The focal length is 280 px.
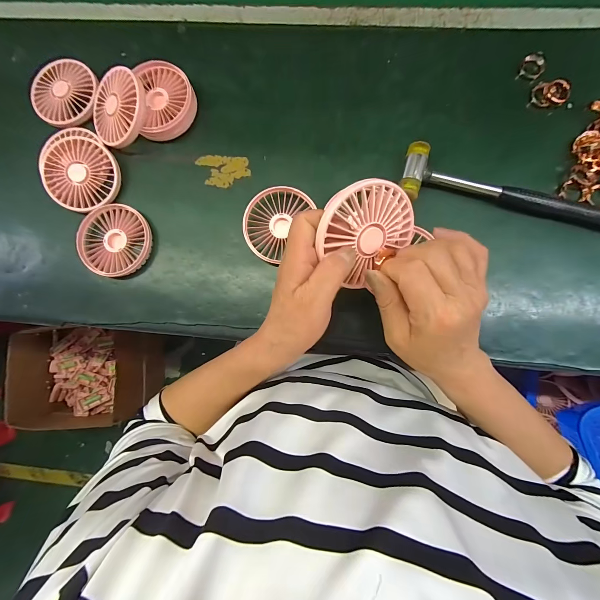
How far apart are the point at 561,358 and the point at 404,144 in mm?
298

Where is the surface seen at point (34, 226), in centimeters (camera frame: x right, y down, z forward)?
(-35.3, -9.8, 37.2)

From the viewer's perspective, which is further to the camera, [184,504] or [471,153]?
[471,153]

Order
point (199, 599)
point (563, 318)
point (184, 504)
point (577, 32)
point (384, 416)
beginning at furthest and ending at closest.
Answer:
point (577, 32) → point (563, 318) → point (384, 416) → point (184, 504) → point (199, 599)

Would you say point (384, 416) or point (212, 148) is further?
point (212, 148)

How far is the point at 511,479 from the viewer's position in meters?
0.213

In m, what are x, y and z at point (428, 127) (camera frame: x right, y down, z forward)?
(0.154, -0.207, 0.335)

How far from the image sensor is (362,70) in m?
0.343

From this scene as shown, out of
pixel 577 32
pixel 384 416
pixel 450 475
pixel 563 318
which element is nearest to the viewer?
pixel 450 475

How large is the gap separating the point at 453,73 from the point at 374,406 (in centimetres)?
39.7

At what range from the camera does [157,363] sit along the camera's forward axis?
3.243 feet

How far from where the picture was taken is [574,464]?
10.19 inches

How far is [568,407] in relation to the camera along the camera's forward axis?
622 mm

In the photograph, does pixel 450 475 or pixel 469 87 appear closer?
pixel 450 475

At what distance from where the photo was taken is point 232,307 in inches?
13.12

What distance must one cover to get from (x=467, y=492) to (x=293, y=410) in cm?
13.2

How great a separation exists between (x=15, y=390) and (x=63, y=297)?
76.6 centimetres

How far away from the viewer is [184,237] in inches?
13.66

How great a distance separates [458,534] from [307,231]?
8.43 inches

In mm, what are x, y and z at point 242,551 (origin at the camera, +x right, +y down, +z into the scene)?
(-30, 130, 144)

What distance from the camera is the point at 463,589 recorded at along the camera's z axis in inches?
5.57

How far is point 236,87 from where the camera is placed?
357 mm

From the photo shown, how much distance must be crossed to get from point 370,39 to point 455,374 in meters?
0.405
